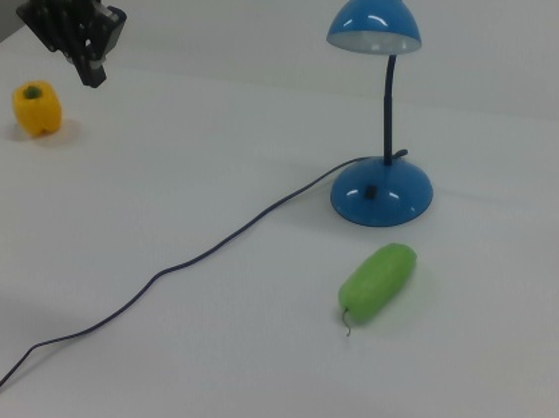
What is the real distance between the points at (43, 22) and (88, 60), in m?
0.07
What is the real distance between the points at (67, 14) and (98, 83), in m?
0.10
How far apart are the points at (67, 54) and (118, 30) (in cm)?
7.2
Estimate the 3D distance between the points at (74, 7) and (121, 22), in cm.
4.8
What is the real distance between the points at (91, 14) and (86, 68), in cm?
7.7
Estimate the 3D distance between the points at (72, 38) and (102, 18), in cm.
4.5
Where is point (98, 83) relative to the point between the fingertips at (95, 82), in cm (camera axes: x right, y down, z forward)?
0.6, 0.2, -1.3
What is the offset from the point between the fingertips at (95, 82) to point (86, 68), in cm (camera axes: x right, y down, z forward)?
-0.5, -1.3, -2.6
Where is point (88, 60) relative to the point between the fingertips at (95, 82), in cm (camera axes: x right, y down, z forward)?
0.1, -2.1, -3.9
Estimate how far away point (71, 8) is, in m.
0.81
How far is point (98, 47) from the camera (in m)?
0.83
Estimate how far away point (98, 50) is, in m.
0.83
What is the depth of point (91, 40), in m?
0.86
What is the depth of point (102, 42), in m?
0.82
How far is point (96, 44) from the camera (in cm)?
83.1
